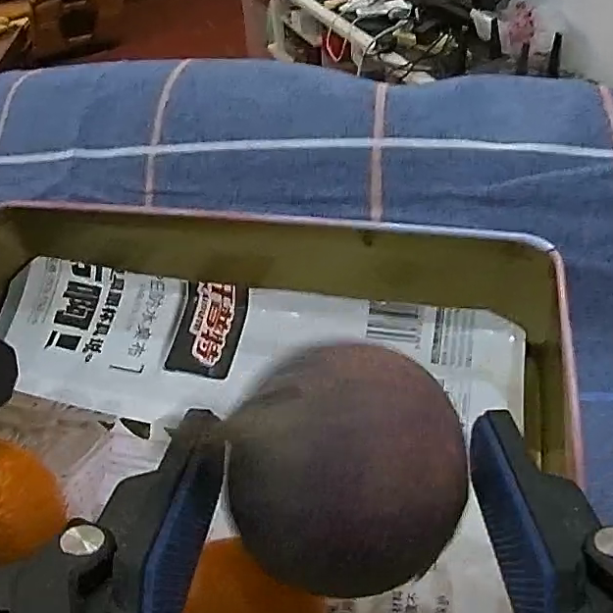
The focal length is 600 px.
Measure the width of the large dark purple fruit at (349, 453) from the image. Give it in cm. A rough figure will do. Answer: It's about 4 cm across.
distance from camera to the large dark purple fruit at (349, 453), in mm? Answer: Its depth is about 87 mm.
